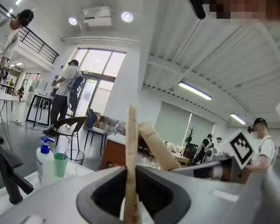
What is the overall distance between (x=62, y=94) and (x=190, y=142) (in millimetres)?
5420

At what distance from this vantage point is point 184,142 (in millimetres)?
4183

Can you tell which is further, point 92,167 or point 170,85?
point 170,85

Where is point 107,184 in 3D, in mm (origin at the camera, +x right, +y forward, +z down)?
(-28, 60, 66)

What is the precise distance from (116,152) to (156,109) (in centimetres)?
328.8

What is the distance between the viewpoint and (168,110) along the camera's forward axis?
430.9 centimetres

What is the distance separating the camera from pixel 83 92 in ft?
13.955

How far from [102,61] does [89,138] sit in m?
4.443

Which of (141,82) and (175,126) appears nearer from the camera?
(141,82)

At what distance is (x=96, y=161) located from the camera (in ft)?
4.307

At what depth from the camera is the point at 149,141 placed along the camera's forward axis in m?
0.188

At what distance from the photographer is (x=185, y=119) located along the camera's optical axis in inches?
171.58

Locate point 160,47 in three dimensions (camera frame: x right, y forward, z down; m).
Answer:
(0.501, 1.888, -1.523)

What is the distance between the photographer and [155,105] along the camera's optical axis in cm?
422.8

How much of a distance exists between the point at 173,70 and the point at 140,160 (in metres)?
2.841

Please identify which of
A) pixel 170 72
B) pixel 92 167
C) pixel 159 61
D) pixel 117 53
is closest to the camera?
pixel 92 167

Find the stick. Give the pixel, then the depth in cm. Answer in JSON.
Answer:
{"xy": [131, 169], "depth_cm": 9.2}

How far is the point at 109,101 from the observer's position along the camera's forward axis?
3982 millimetres
